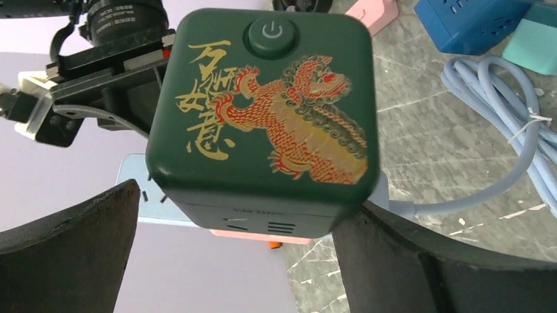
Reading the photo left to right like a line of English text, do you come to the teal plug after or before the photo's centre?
after
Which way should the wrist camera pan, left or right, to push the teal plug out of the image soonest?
left
